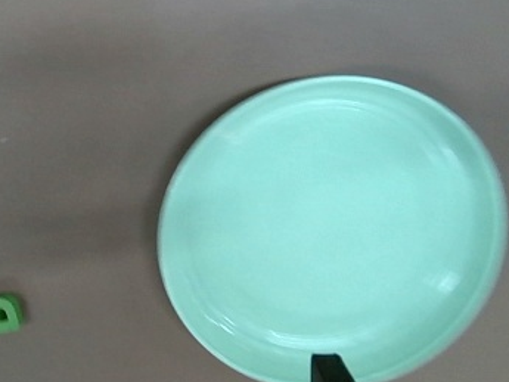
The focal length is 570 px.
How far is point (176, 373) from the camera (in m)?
0.386
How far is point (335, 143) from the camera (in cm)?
33.6
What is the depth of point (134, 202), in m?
0.351
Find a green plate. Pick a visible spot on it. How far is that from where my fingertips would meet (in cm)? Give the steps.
Where the fingertips would meet: at (142, 365), depth ≈ 16.4 cm
Green plate: at (335, 220), depth ≈ 34.9 cm
Ahead = object depth - fingertip depth = 34.9 - 16.4 = 18.5 cm
Right of the fingertips ≈ 10.6 cm
Down from the fingertips ≈ -2.1 cm
Straight-line distance = sqrt(ahead^2 + right^2 + down^2) = sqrt(18.5^2 + 10.6^2 + (-2.1)^2) = 21.4 cm
